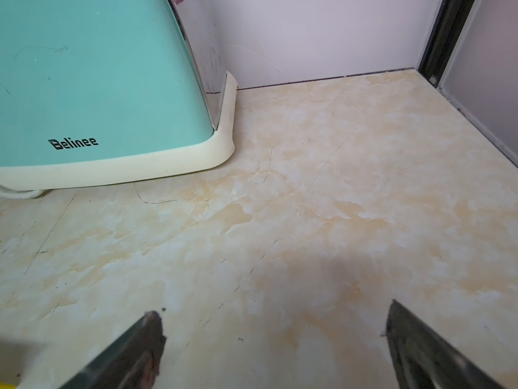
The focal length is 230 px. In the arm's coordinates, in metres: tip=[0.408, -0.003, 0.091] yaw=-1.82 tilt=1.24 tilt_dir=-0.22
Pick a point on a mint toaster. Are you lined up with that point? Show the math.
Mint toaster: at (77, 79)
Where the gripper would land if lowered straight down: (287, 366)
Gap right in the picture: about -0.160 m
Gap up in the picture: about 0.161 m
Picture right, in the arm's axes = (cos(yaw), sin(yaw)) = (cos(-1.82), sin(-1.82)) = (-0.247, -0.969)
Picture up, in the arm's axes = (-sin(yaw), cos(yaw)) = (0.969, -0.247)
Move = gap right * picture right + gap up * picture up = -0.160 * (-0.247, -0.969) + 0.161 * (0.969, -0.247) = (0.196, 0.115) m
New position = tip + move = (0.408, -0.003) + (0.196, 0.115) = (0.604, 0.112) m
Length of the move = sqrt(0.196^2 + 0.115^2) = 0.227 m
Lined up (within 0.02 m)? 0.227 >= 0.02, so no
